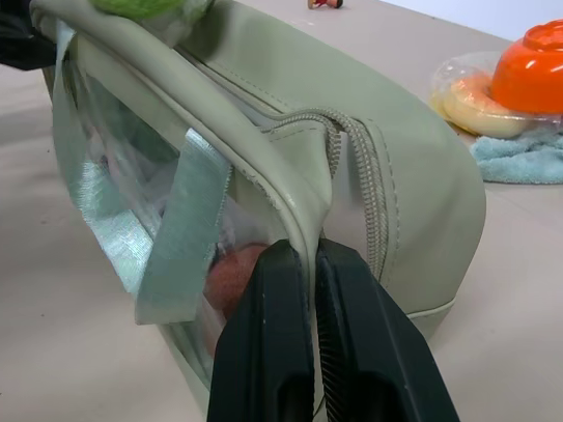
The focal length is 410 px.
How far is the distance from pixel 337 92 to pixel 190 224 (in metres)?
0.06

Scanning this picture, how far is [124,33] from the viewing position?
0.13 meters

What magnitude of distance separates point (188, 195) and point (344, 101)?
58 mm

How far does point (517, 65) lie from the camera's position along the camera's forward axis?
0.37 meters

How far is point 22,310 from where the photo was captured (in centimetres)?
23.9

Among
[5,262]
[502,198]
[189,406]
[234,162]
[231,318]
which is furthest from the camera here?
[502,198]

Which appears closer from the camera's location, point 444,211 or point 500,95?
point 444,211

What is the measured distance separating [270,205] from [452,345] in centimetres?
18.3

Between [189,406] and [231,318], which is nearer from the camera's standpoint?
[231,318]

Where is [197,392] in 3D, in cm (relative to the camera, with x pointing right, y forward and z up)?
(-4.3, 20.9, -9.3)

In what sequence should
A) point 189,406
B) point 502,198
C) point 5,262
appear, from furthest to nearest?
point 502,198
point 5,262
point 189,406

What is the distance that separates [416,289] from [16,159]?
359 mm

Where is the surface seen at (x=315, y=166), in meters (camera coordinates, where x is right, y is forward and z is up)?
(0.009, 0.107, 0.012)

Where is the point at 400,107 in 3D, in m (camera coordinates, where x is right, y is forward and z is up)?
(0.037, 0.129, 0.032)

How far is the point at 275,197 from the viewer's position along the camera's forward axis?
0.10 meters

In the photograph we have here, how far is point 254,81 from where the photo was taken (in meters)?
0.14

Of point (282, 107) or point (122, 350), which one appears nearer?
point (282, 107)

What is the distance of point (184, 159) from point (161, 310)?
0.187ft

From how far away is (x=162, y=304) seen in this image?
135 millimetres

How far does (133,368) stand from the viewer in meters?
0.22

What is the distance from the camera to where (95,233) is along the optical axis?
0.608ft

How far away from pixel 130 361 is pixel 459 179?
189mm

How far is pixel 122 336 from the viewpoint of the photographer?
230 millimetres
